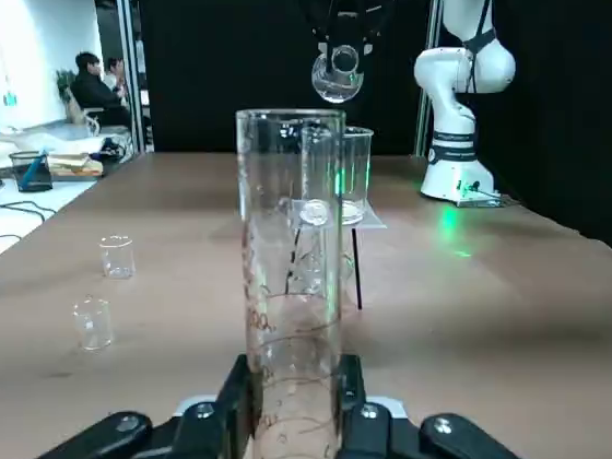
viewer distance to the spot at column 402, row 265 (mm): 759
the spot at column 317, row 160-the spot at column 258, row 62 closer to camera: spot at column 317, row 160
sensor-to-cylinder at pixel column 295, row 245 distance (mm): 119
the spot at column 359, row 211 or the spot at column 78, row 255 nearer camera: spot at column 359, row 211
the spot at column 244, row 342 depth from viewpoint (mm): 528
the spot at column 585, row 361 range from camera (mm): 501
